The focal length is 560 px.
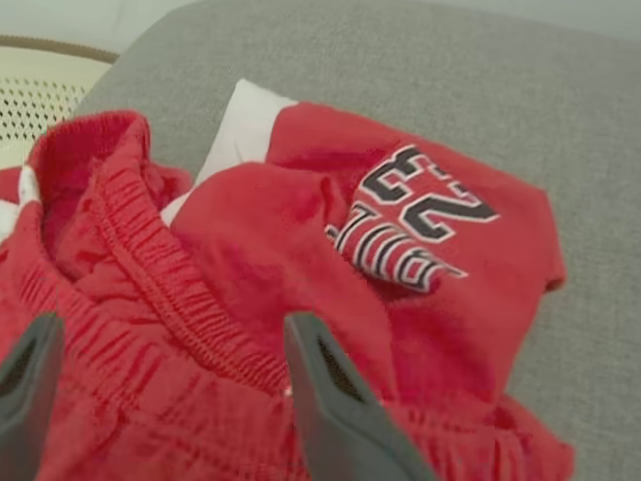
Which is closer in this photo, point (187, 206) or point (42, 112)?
point (187, 206)

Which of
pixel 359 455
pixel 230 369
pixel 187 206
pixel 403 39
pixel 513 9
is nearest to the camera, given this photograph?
pixel 359 455

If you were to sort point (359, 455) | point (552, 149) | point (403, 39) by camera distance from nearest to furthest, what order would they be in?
1. point (359, 455)
2. point (552, 149)
3. point (403, 39)

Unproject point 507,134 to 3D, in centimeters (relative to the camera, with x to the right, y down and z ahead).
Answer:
(6.3, -3.7, 22.3)

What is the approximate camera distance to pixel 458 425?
125 millimetres

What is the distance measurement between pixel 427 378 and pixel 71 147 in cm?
12.2

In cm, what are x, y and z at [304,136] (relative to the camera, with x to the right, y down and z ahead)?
(-0.6, -3.1, 17.6)

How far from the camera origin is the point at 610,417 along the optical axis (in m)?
0.155

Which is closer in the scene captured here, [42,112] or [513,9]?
[513,9]

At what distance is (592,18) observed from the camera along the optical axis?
412mm

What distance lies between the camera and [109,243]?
13.4cm

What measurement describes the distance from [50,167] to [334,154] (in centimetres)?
8.6

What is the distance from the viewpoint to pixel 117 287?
0.424ft

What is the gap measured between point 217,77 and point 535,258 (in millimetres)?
157

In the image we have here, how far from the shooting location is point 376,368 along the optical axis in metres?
0.128

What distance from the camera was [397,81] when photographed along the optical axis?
24.3 cm

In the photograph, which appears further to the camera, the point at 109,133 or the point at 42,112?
the point at 42,112

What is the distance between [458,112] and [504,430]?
0.439 ft

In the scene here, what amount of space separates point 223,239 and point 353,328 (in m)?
0.037

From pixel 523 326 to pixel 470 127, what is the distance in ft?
0.333

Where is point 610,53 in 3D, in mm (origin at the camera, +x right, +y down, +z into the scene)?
(114, -76, 268)

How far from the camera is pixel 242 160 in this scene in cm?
17.5

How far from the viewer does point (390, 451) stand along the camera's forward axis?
8.0 cm
